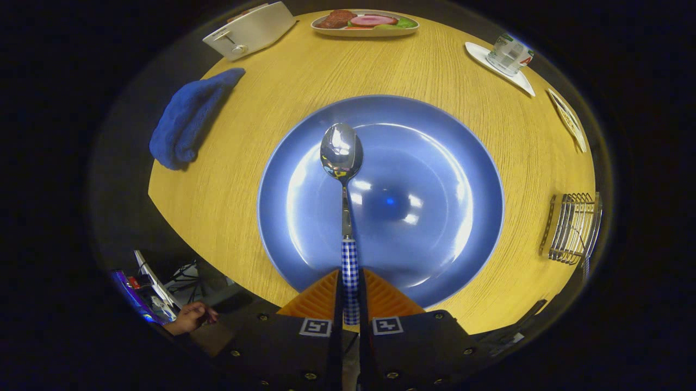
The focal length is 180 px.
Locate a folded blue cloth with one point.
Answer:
[187, 122]

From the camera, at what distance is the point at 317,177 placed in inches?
6.10

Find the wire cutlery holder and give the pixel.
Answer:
(571, 228)

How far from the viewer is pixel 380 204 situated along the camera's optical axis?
150mm

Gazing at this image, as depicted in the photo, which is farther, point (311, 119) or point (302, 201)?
point (302, 201)

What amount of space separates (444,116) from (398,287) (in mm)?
182

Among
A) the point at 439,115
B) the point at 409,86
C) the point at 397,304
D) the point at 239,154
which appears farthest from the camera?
the point at 239,154

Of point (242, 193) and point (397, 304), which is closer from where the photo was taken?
point (397, 304)

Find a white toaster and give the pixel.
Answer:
[250,29]

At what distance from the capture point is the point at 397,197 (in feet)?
0.49

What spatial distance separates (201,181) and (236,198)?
3.61 inches

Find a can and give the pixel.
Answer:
[509,53]

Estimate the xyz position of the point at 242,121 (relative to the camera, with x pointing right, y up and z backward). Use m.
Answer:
(-0.148, 0.124, -0.181)

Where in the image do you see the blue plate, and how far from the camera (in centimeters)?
(445, 179), 14.2 centimeters

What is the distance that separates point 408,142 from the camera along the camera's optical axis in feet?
0.48

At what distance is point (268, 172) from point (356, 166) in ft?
0.24

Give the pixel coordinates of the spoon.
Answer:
[343, 179]

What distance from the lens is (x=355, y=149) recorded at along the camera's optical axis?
144mm

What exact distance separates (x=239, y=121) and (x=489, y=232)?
32.1cm

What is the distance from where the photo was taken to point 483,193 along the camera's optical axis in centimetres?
12.7

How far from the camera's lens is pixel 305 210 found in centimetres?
15.6

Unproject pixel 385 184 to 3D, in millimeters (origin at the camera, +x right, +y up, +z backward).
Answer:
(28, 17, -150)

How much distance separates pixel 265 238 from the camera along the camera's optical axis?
0.441 feet
